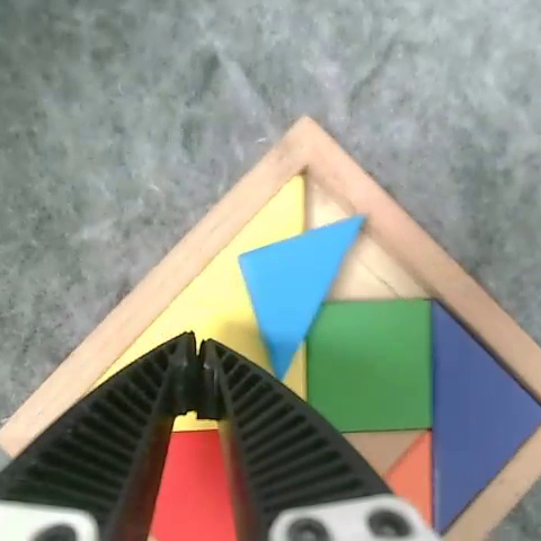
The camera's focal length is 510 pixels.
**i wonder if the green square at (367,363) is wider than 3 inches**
No.

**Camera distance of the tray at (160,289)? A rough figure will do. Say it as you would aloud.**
Six inches.

